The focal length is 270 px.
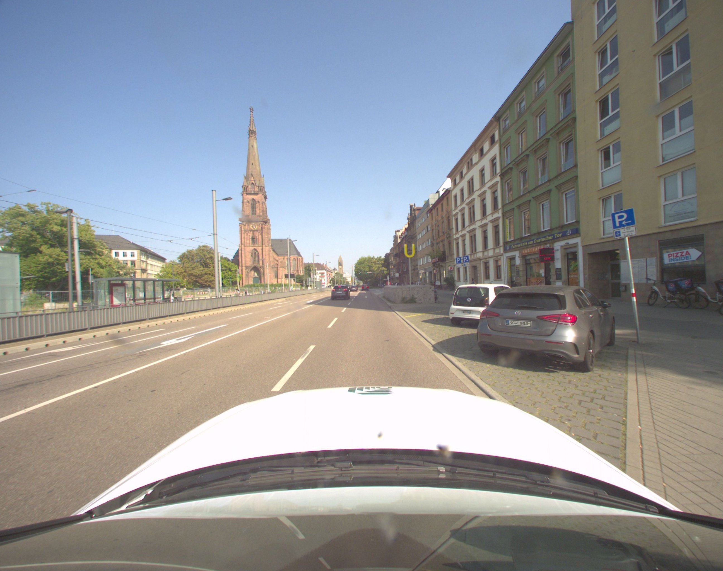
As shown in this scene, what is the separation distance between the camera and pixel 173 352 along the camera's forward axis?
6.35 metres

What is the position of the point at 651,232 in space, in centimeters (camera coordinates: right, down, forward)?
(1323, -235, 1256)

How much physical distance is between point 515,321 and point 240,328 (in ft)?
29.5

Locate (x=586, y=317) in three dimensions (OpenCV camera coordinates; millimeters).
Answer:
(3668, 562, 4505)

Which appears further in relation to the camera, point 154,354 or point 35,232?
point 35,232

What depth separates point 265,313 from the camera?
54.8 ft

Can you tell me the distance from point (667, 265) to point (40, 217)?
3473 inches

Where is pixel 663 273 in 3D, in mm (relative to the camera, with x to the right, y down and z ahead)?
(13522, -464, 12309)

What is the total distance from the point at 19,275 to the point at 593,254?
3578cm

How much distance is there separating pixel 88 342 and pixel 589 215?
24.3 meters

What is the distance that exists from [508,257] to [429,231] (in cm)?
3015

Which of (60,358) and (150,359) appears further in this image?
(60,358)

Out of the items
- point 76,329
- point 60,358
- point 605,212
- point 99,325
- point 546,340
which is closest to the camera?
point 546,340

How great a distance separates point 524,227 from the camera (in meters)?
22.9

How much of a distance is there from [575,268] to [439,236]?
1096 inches

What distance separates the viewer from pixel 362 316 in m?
13.1

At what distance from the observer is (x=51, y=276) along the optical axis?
54.5 m

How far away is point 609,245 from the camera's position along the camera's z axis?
1482cm

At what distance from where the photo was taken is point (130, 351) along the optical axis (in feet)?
22.8

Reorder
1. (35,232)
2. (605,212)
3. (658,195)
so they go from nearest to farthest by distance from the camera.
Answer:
(658,195) → (605,212) → (35,232)

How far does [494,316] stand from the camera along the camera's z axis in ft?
16.4

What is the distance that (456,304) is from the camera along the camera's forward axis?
9.54 meters

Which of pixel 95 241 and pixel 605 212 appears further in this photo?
pixel 95 241
